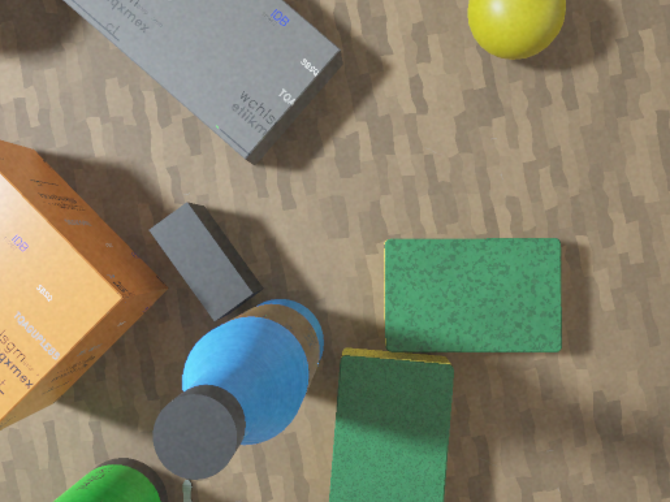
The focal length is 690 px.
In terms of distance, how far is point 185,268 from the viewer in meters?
0.43

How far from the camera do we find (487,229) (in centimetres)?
46.7

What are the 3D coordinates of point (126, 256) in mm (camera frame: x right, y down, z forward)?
(-137, 4, 456)

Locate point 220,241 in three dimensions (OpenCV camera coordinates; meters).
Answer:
(-0.074, -0.007, 0.446)

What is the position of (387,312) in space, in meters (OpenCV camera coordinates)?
(0.034, 0.040, 0.446)

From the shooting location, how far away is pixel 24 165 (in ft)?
1.43

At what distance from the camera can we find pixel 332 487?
1.432 ft

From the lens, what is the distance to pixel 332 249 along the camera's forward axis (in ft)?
1.55

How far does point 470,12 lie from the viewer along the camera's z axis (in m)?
0.43

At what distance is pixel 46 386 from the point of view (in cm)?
41.7

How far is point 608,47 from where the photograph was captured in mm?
461

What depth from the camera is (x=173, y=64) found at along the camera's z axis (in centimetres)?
43.8
